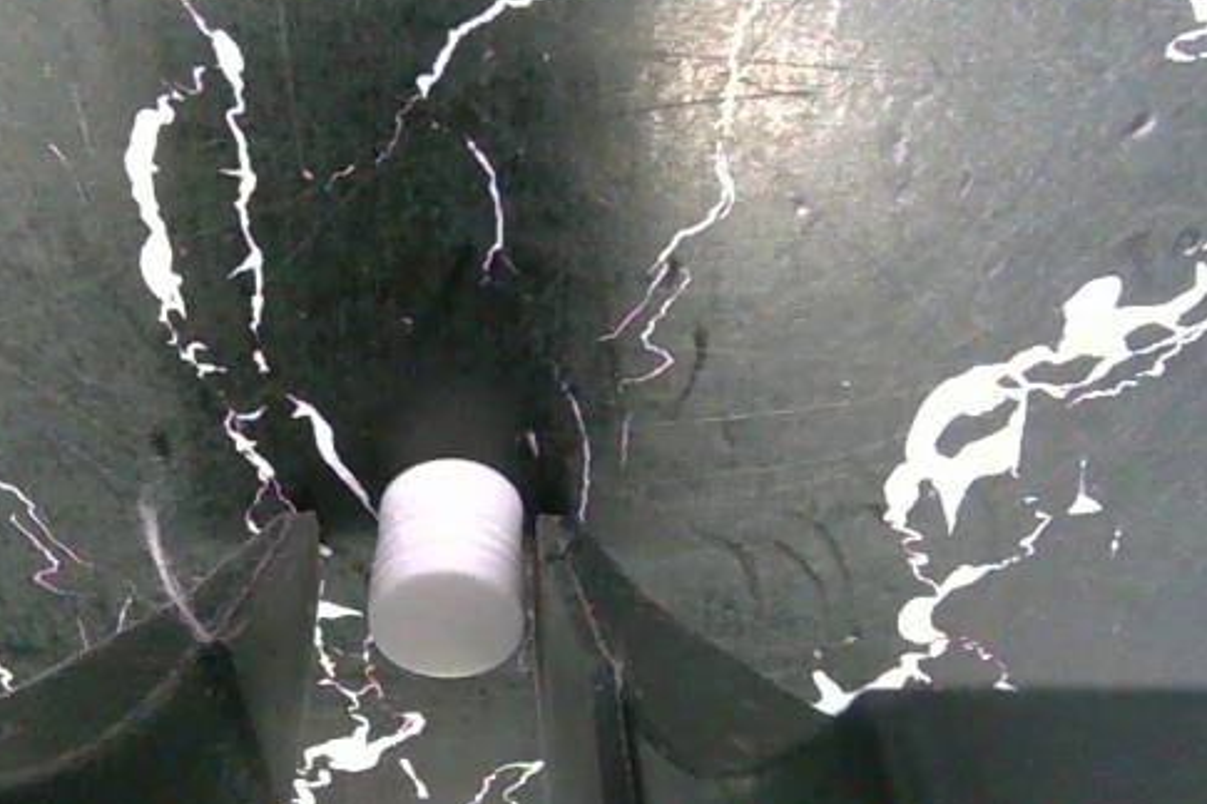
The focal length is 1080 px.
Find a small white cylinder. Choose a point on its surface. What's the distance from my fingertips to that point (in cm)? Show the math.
Where the fingertips would meet: pixel (420, 540), depth ≈ 14.9 cm
Small white cylinder: pixel (441, 598), depth ≈ 13.3 cm
Ahead = object depth - fingertip depth = 13.3 - 14.9 = -1.6 cm
Right of the fingertips ≈ 0.3 cm
Down from the fingertips ≈ 0.5 cm
Distance = √(ahead² + right² + down²) = √((-1.6)² + 0.3² + 0.5²) = 1.7 cm
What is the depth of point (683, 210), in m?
0.123
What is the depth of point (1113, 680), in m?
0.170
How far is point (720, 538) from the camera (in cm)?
15.3
